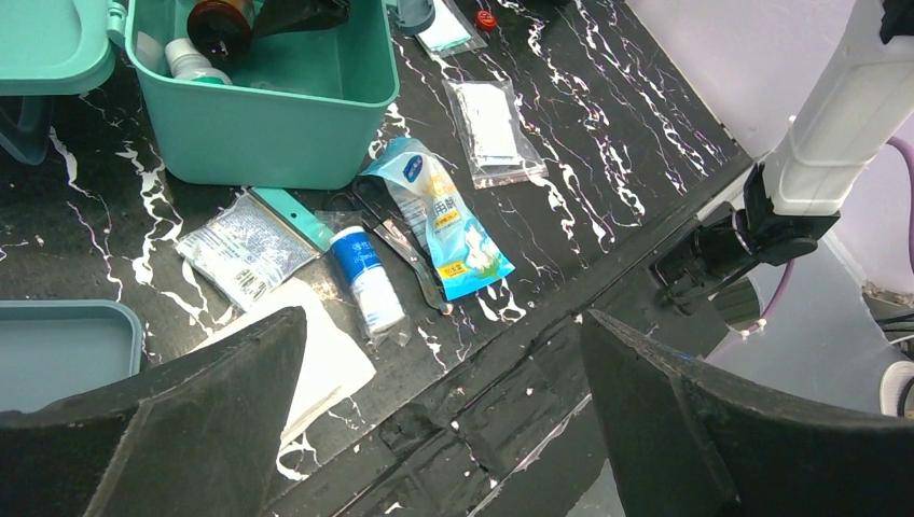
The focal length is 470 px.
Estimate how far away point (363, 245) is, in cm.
36.7
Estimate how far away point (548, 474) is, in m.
0.39
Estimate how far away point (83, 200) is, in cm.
32.6
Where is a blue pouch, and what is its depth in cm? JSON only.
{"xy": [437, 215], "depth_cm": 39.9}
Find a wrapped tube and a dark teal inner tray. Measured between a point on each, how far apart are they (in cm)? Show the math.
Wrapped tube: at (367, 282), depth ≈ 36.0 cm
Dark teal inner tray: at (65, 345), depth ≈ 29.1 cm
Gap across the image ≈ 18.3 cm
Depth gap = 36.0 - 29.1 = 6.9 cm
Total distance = √(gap across the image² + depth gap²) = √(18.3² + 6.9²) = 19.6 cm
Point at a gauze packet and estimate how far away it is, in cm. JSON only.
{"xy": [244, 248], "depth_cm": 34.6}
